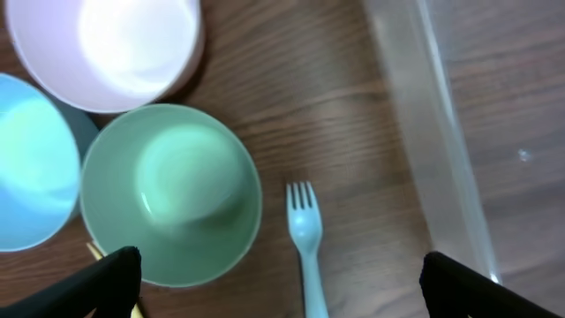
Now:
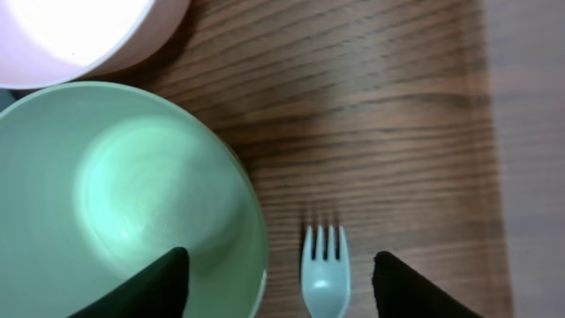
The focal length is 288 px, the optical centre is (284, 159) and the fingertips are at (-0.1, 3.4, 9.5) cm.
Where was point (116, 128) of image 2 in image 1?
[164, 133]
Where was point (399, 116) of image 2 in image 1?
[337, 109]
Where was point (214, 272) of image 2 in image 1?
[223, 227]
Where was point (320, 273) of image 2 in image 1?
[300, 218]
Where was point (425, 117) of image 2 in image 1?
[354, 108]
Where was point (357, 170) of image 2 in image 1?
[315, 147]
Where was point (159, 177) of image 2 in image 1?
[190, 164]
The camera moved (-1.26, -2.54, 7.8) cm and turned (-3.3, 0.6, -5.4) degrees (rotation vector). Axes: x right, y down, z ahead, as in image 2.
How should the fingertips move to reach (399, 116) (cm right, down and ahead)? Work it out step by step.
Match in image 1: (337, 109)
Lens distortion: small
Corrected for the turn = (337, 109) rotated by (3.3, -0.6, 5.4) degrees = (340, 97)
Shift in x = 340 - 399 = -59 px
Pixels from centre = 340 - 284 = 56 px
Depth = (focal length · move right - pixels from centre · move ahead) / shift = (288 · (-1.26) - 56 · 7.8) / (-59) = (-362.88 - 436.8) / (-59) = -799.68 / (-59) = 13.6 cm
Right of the camera = (x - centre x) · depth / focal length = (399 - 284) · 13.6 / 288 = 5.4 cm
Down from the camera = (y - centre y) · depth / focal length = (116 - 159) · 13.6 / 288 = -2.0 cm
From the fingertips = (right, down, depth) - fingertips = (5.4, -2.0, 13.6) - (-0.1, 3.4, 9.5) = (5.5, -5.4, 4.1) cm
If I closed now, would that point be between the fingertips? no
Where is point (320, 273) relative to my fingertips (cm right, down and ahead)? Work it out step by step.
Match in image 1: (300, 218)
Lens distortion: small
Corrected for the turn = (300, 218) rotated by (3.3, -0.6, 5.4) degrees = (292, 202)
Shift in y = 202 - 273 = -71 px
Pixels from centre = 202 - 159 = 43 px
Depth = (focal length · move down - pixels from centre · move ahead) / shift = (288 · (-2.54) - 43 · 7.8) / (-71) = (-731.52 - 335.4) / (-71) = -1066.92 / (-71) = 15.0 cm
Right of the camera = (x - centre x) · depth / focal length = (320 - 284) · 15.0 / 288 = 1.9 cm
Down from the camera = (y - centre y) · depth / focal length = (273 - 159) · 15.0 / 288 = 5.9 cm
From the fingertips = (right, down, depth) - fingertips = (1.9, 5.9, 15.0) - (-0.1, 3.4, 9.5) = (2.0, 2.5, 5.5) cm
If I closed now, would that point be between the fingertips? no
